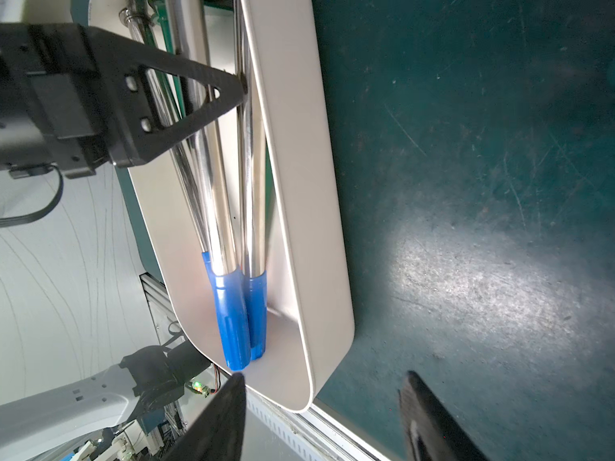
the blue handle at <226, 285> left or right of hand: Left
